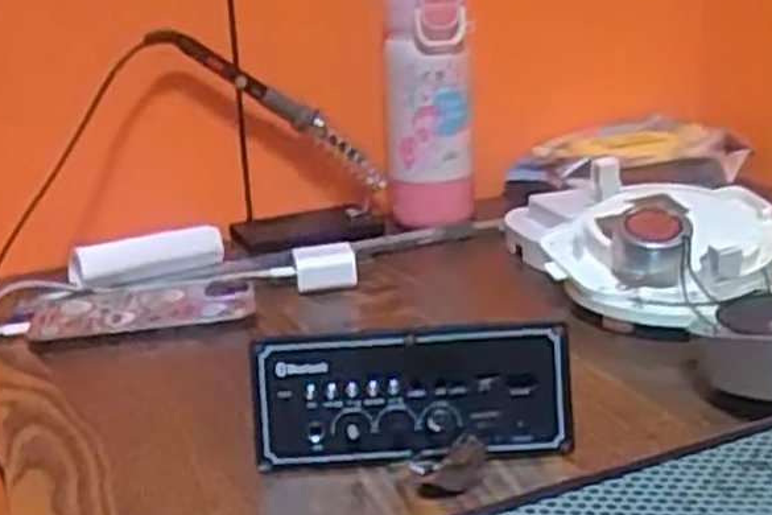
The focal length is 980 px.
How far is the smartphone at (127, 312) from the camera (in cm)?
68.3
